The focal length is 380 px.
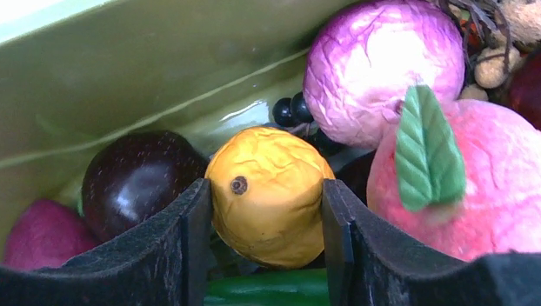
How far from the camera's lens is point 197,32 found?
122 mm

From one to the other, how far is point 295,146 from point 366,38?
0.052 metres

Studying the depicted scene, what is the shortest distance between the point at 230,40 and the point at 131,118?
0.066 meters

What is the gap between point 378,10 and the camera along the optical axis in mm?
147

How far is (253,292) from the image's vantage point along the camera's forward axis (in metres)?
0.143

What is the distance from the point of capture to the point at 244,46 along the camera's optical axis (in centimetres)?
15.4

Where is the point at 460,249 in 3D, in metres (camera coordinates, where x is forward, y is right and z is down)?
(0.124, 0.064, 0.033)

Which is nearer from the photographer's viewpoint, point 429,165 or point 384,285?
point 384,285

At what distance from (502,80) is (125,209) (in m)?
0.182

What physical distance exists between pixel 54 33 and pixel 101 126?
82 millimetres

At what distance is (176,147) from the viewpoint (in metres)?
0.179

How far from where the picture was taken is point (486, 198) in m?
0.119

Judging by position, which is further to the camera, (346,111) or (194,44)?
(346,111)

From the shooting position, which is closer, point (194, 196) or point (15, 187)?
point (194, 196)

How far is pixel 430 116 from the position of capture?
12.0 cm

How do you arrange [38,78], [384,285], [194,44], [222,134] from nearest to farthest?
[384,285]
[38,78]
[194,44]
[222,134]

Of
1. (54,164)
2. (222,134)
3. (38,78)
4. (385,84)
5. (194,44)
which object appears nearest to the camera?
(38,78)

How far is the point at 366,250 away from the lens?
8.0cm

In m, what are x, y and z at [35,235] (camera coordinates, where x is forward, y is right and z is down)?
(0.181, -0.110, 0.038)

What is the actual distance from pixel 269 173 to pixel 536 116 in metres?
0.114

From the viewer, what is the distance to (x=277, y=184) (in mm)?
137

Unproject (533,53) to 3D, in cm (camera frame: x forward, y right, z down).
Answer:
(15.8, 11.6, -4.4)
